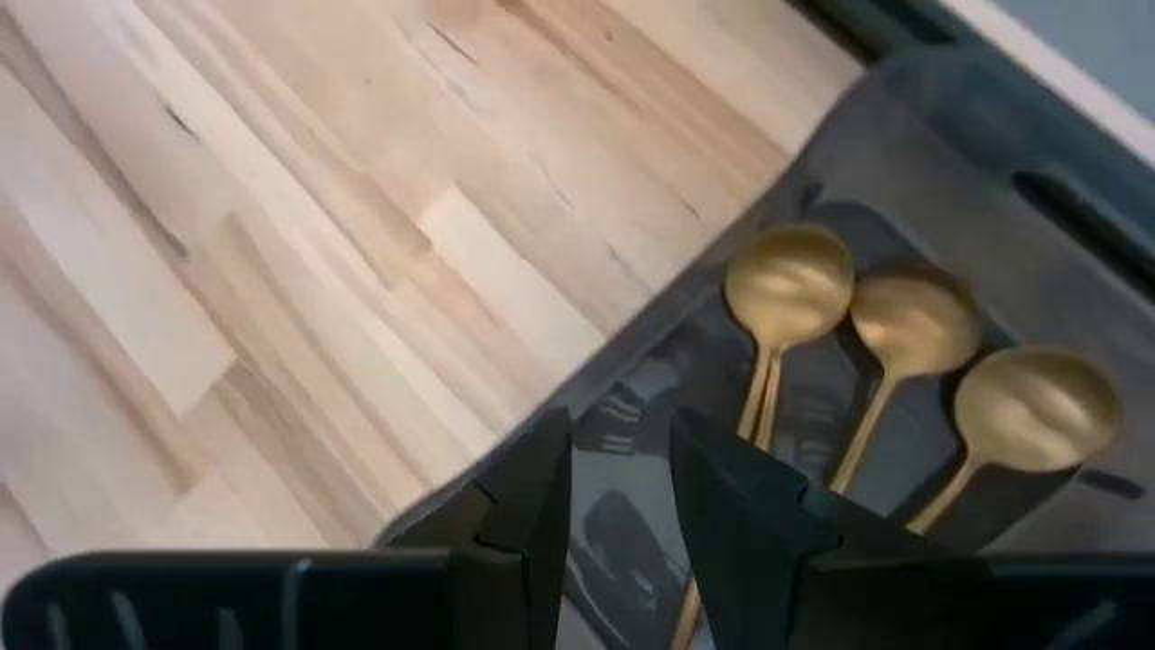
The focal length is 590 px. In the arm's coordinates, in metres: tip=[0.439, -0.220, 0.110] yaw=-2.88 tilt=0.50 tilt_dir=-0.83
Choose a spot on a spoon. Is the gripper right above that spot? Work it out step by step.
Spoon: at (1036, 399)
Spot straight below the gripper: (676, 403)
Offset right in the image ≈ 0.102 m
Offset up in the image ≈ 0.003 m
Image right, in the arm's axes = (cos(yaw), sin(yaw)) = (cos(-2.88), sin(-2.88)) = (-0.966, -0.259)
Image up, in the arm's axes = (-sin(yaw), cos(yaw)) = (0.259, -0.966)
Move = offset right × image right + offset up × image up = 0.102 × (-0.966, -0.259) + 0.003 × (0.259, -0.966) = (-0.098, -0.029) m
New position = tip + move = (0.439, -0.220) + (-0.098, -0.029) = (0.341, -0.249) m
Distance to move = √((-0.098)² + (-0.029)²) = 0.102 m
Lined up (within 0.02 m)? 0.102 ≥ 0.02, so no
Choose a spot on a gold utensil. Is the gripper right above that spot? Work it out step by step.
Gold utensil: at (791, 273)
Spot straight below the gripper: (676, 403)
Offset right in the image ≈ 0.038 m
Offset up in the image ≈ 0.041 m
Image right, in the arm's axes = (cos(yaw), sin(yaw)) = (cos(-2.88), sin(-2.88)) = (-0.966, -0.259)
Image up, in the arm's axes = (-sin(yaw), cos(yaw)) = (0.259, -0.966)
Move = offset right × image right + offset up × image up = 0.038 × (-0.966, -0.259) + 0.041 × (0.259, -0.966) = (-0.026, -0.049) m
New position = tip + move = (0.439, -0.220) + (-0.026, -0.049) = (0.413, -0.269) m
Distance to move = √((-0.026)² + (-0.049)²) = 0.055 m
Lined up (within 0.02 m)? 0.055 ≥ 0.02, so no
